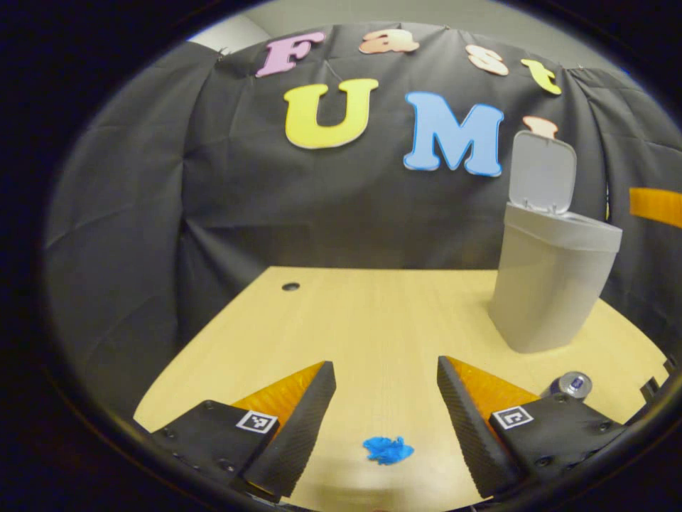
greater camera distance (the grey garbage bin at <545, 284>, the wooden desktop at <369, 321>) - The wooden desktop
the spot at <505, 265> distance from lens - 40 cm
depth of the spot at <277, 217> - 75 cm
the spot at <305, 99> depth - 56 cm
